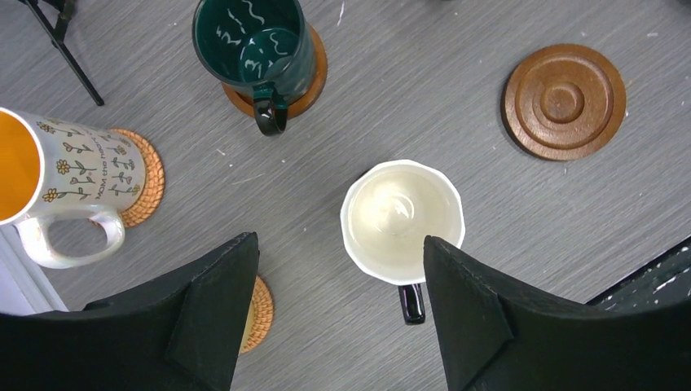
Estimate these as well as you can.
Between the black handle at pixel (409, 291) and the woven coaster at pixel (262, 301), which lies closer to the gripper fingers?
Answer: the black handle
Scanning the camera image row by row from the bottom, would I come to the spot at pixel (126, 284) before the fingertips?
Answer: yes
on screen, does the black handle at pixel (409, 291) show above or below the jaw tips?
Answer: below
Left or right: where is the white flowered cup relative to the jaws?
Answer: left
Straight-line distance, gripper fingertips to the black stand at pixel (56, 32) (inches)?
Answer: about 15.7 inches
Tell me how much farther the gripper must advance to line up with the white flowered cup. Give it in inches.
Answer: about 4.3 inches
